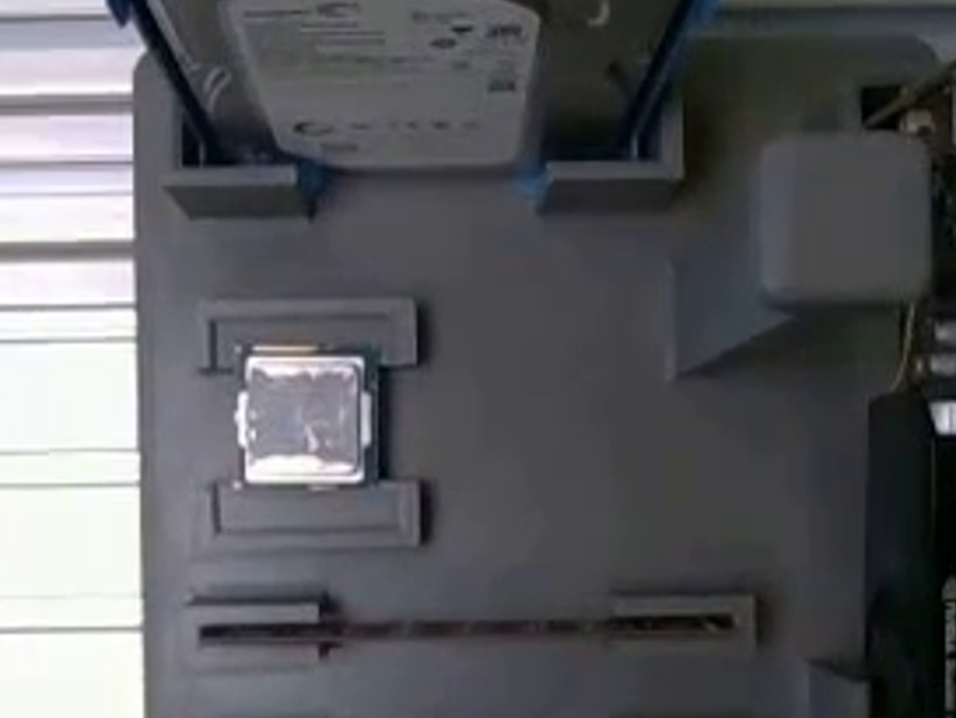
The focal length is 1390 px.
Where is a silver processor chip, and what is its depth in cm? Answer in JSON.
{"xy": [306, 401], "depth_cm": 35.6}
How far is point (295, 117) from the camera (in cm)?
31.4
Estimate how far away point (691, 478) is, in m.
0.369
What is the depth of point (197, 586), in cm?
36.6
